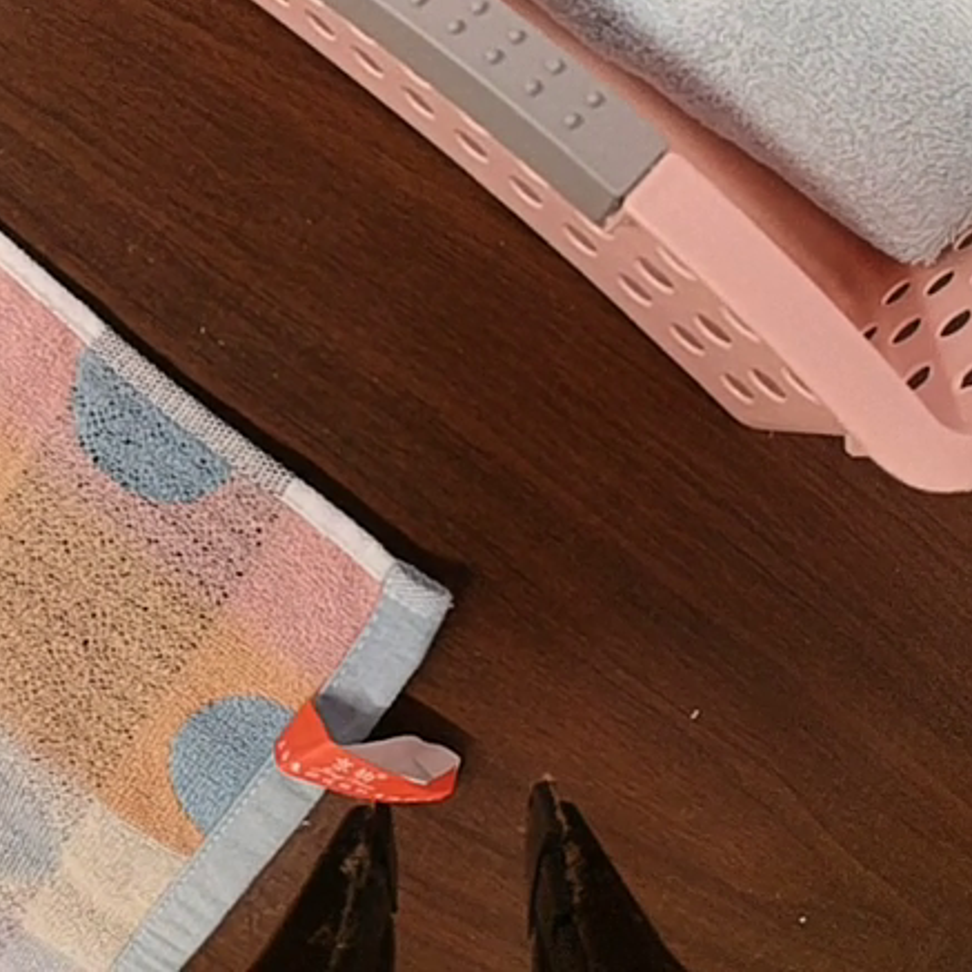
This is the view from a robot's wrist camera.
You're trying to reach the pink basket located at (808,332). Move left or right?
Right.
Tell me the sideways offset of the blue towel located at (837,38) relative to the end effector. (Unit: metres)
Right 0.073 m.
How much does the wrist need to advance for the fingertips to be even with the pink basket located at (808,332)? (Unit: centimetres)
2.2 cm.
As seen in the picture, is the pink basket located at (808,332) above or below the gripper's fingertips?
Above.
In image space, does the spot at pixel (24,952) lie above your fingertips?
No.
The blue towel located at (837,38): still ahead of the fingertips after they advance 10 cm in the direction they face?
No.
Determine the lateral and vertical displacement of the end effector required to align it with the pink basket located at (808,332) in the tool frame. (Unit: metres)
Right 0.043 m, up 0.064 m.
